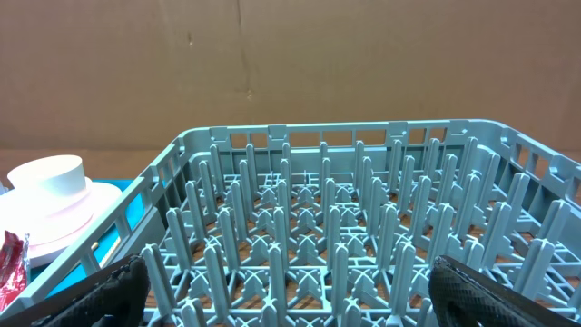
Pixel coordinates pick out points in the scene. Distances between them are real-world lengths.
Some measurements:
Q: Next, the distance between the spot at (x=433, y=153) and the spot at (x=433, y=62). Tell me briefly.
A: approx 18.8 centimetres
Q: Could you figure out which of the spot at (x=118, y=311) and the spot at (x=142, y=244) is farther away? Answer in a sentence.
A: The spot at (x=142, y=244) is the more distant one.
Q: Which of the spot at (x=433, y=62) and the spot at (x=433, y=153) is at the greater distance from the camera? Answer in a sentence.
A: The spot at (x=433, y=62) sits farther back.
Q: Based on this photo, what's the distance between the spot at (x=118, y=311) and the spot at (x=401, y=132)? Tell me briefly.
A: 44.3 centimetres or so.
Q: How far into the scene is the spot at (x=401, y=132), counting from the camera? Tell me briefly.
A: Approximately 45.3 centimetres.
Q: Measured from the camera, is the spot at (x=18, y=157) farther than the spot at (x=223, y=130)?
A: yes
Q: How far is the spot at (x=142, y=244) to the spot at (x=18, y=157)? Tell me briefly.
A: Approximately 57.7 centimetres.
